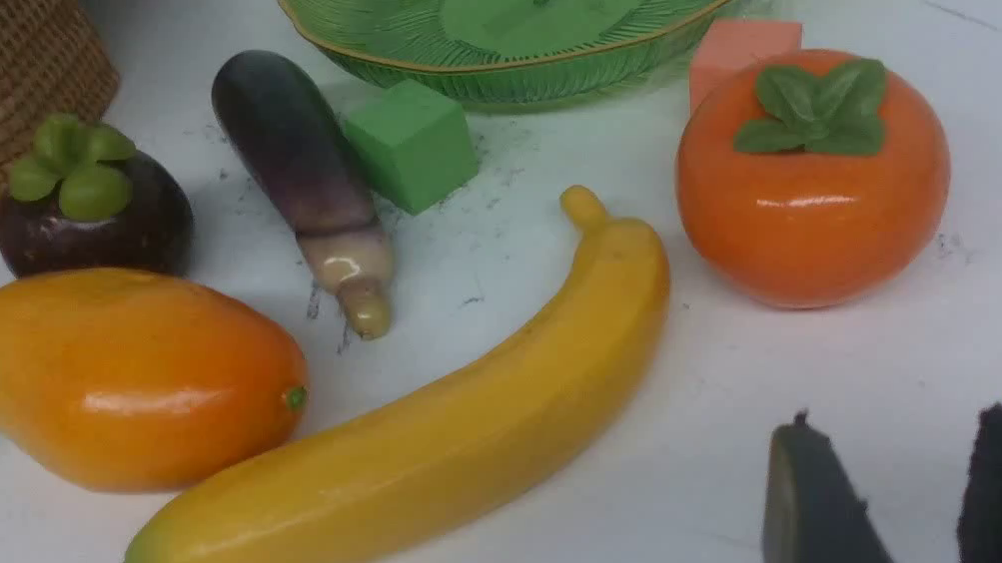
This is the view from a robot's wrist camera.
> What distance is the banana from the camera at, in mm? Answer in JSON.
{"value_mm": 230}
> What distance is the persimmon from the camera at, in mm? Answer in JSON.
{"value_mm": 255}
> Is the persimmon more than 47 mm wide, edge to edge? Answer in JSON.
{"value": true}
